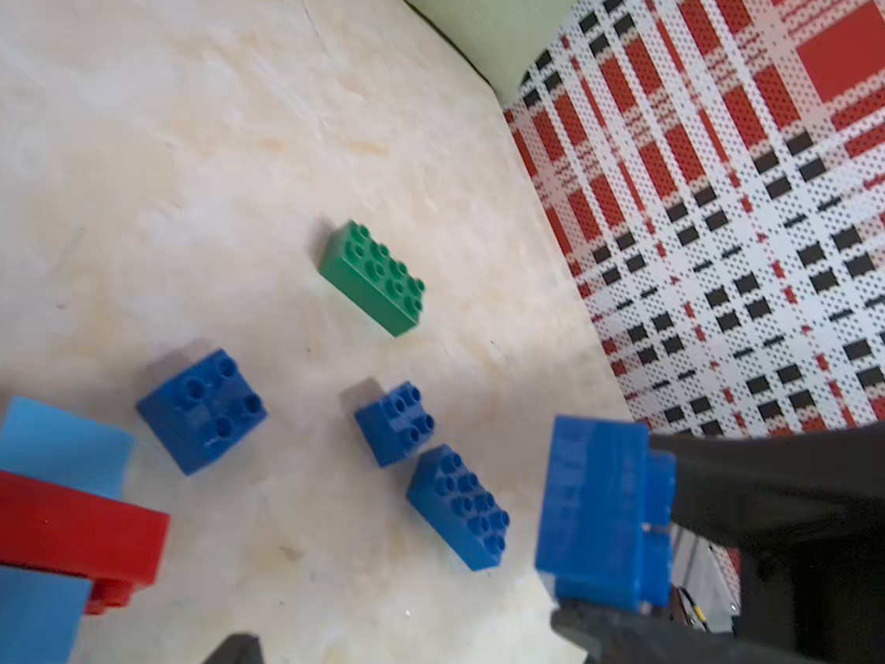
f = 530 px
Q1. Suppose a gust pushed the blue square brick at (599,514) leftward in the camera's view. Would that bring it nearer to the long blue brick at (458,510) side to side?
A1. Yes

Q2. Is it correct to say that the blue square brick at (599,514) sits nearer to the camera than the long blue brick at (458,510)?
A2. Yes

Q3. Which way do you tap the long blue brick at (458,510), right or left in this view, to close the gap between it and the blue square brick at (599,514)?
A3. Right

